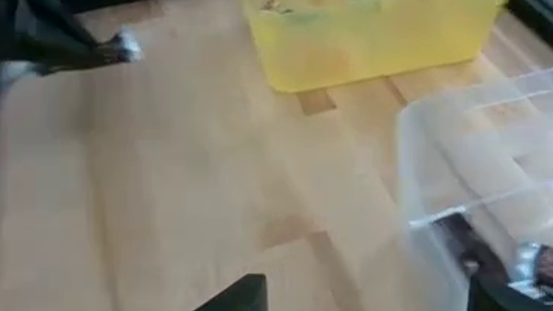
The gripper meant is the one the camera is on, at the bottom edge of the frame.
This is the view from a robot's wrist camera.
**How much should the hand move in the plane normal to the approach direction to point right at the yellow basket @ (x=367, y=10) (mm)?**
right: 12, then up: 66

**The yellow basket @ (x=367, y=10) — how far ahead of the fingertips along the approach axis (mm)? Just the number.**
257

